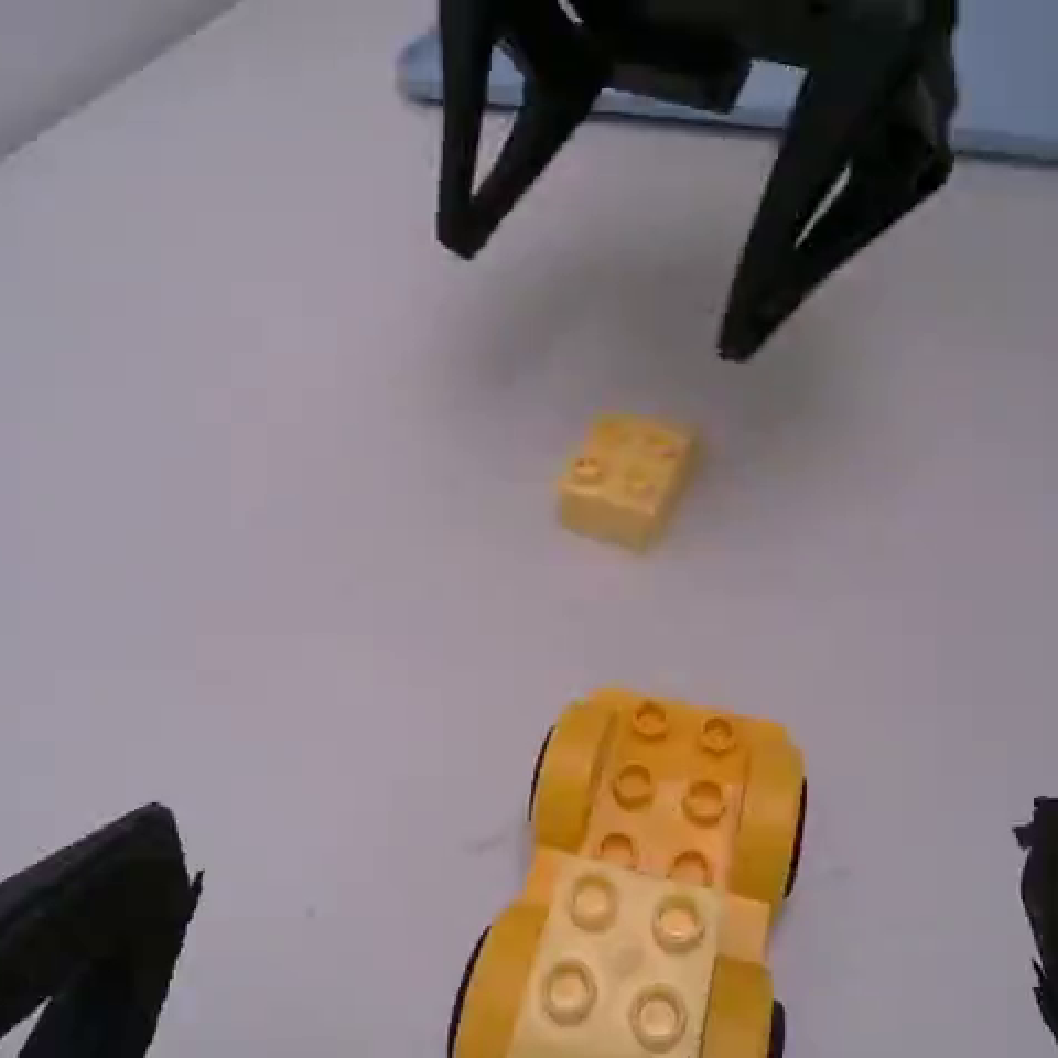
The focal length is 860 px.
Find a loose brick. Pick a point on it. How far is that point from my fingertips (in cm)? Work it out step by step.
Where the fingertips would meet: at (607, 849), depth ~ 9.5 cm
Loose brick: at (627, 483), depth ~ 25.7 cm
Forward = object depth - fingertip depth = 25.7 - 9.5 = 16.2 cm
Right of the fingertips ~ 0.7 cm
Down from the fingertips ~ -5.0 cm
Straight-line distance = sqrt(forward**2 + right**2 + down**2) = sqrt(16.2**2 + 0.7**2 + (-5.0)**2) = 17.0 cm
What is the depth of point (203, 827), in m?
0.213
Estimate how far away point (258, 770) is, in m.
0.222
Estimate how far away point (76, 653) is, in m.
0.248
